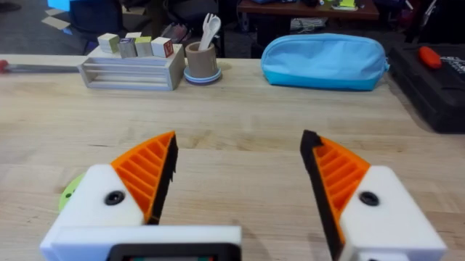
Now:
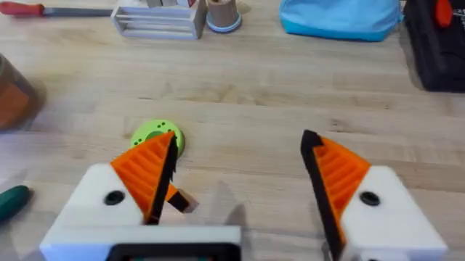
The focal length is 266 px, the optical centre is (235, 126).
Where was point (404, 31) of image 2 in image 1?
[392, 83]
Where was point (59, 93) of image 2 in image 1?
out of view
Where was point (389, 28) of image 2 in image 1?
[378, 76]
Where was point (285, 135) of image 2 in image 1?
[279, 183]
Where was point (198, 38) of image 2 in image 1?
[173, 89]
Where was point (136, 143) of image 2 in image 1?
[69, 195]
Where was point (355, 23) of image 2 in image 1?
[342, 70]
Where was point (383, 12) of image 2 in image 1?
[369, 58]
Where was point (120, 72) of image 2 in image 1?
[75, 120]
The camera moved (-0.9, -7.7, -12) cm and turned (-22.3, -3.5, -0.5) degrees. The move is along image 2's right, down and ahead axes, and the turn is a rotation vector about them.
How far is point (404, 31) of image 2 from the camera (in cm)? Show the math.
Match in image 1: (392, 83)
Lens distortion: small
Corrected for the turn = (392, 83) rotated by (22.3, 3.5, 0.5) degrees = (444, -40)
Shift in y = -40 - 31 = -71 px
Pixels from centre = -40 - 126 = -166 px
Depth = (focal length * move down - pixels from centre * move ahead) / shift = (266 * (-7.7) - (-166) * (-12)) / (-71) = (-2048.2 - 1992) / (-71) = -4040.2 / (-71) = 56.9 cm
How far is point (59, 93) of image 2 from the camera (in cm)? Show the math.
Match in image 1: out of view, so can't triangulate
Depth: about 54.1 cm
